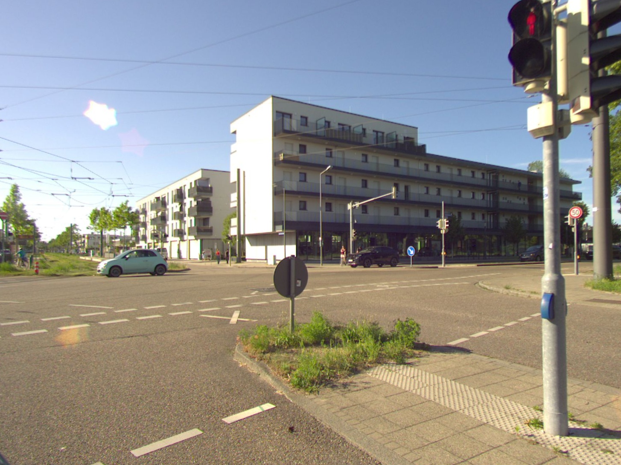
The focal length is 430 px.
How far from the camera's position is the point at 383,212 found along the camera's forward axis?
163 ft

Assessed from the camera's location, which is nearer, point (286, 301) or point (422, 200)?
point (286, 301)

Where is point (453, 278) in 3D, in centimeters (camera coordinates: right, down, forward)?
(652, 205, 1925)

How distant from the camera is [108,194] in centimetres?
4244

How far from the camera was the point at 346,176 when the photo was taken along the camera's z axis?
154 feet

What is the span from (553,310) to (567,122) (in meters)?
6.78

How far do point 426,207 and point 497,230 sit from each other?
1280 centimetres

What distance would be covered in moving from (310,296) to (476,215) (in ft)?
174

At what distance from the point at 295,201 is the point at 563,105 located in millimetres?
40736

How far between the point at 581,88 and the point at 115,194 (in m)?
45.4

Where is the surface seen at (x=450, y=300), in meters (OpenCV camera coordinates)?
(3.55, 1.68, 10.73)

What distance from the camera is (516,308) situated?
9.09 meters

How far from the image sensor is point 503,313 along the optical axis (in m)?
8.31

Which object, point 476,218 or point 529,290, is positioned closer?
point 529,290

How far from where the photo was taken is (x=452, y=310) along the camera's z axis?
8714 mm

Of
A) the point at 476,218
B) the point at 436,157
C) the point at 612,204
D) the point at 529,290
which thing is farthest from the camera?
the point at 476,218

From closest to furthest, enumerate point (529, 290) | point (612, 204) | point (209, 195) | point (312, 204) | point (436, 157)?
point (529, 290) → point (612, 204) → point (312, 204) → point (436, 157) → point (209, 195)

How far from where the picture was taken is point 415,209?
52352mm

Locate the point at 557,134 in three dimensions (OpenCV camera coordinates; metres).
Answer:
(1.73, -0.66, 2.94)

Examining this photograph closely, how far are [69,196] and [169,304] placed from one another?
2764cm

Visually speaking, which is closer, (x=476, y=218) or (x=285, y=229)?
(x=285, y=229)

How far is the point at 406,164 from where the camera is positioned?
52.2 metres

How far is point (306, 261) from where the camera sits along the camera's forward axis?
138 feet
